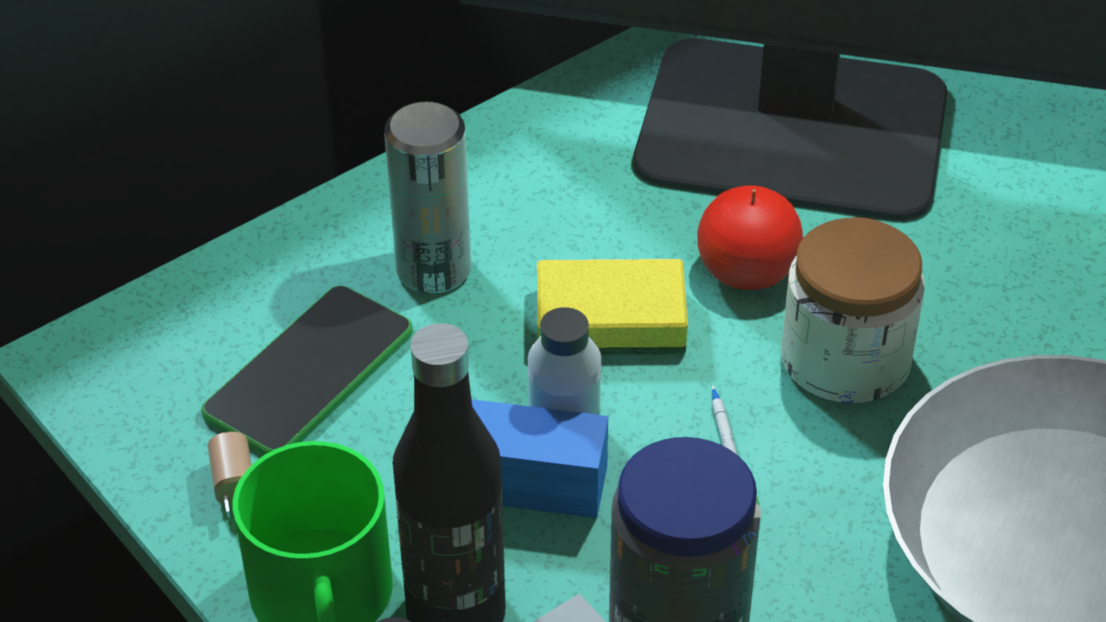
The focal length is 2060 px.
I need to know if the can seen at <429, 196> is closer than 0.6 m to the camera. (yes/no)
no

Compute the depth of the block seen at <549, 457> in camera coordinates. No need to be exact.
1.3 m

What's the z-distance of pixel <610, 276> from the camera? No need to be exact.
1.4 m

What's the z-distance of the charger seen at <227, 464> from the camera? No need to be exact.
1.3 m

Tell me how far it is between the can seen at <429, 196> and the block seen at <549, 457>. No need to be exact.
0.2 m

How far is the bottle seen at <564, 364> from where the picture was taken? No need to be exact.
1.3 m

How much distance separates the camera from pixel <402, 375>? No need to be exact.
1.4 m

